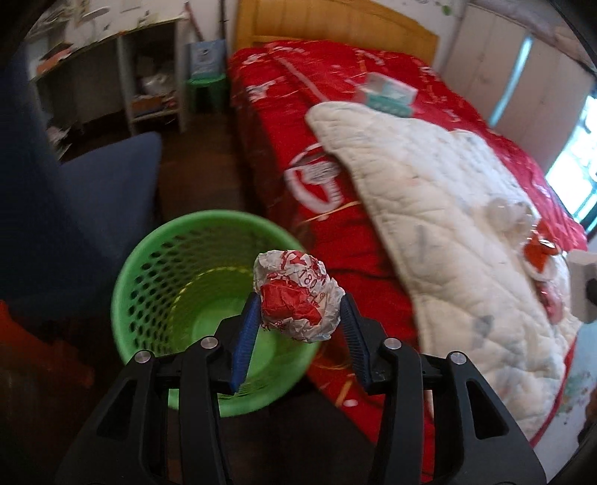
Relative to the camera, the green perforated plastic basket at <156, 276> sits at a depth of 298 millimetres.
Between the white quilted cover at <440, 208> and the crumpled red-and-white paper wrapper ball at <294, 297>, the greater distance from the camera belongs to the white quilted cover.
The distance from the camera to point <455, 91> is 1554 millimetres.
